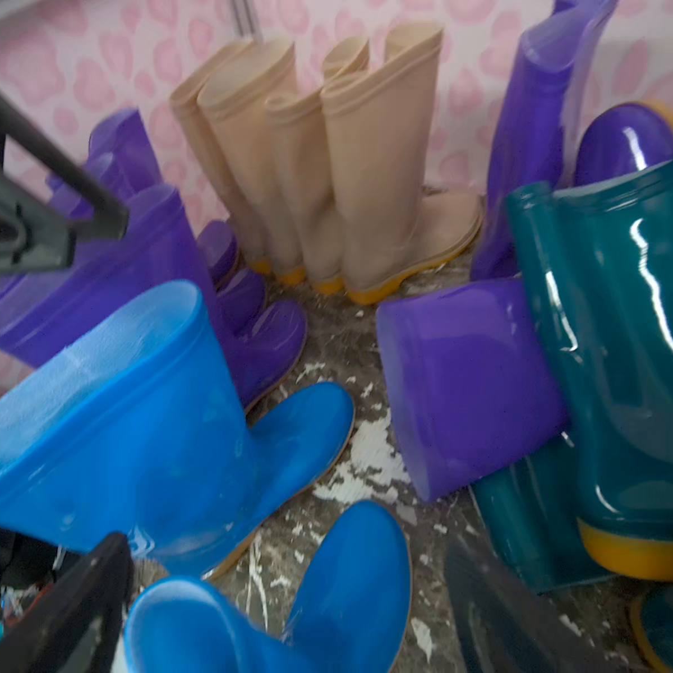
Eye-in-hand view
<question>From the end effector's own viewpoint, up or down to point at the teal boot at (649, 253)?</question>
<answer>In the camera picture, the vertical way to aim at the teal boot at (649, 253) is up.</answer>
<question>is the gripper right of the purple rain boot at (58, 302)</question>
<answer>Yes.</answer>
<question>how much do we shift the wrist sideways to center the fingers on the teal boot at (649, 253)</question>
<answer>The off-center distance of the teal boot at (649, 253) from the gripper centerline is 10.8 in to the right.</answer>
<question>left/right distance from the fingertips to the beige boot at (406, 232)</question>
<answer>To be in line with the beige boot at (406, 232), the fingertips should slide 6.0 in to the right.</answer>
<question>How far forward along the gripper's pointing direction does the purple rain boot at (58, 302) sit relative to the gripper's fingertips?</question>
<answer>The forward offset of the purple rain boot at (58, 302) from the gripper's fingertips along the gripper's pointing direction is 7.1 in.</answer>
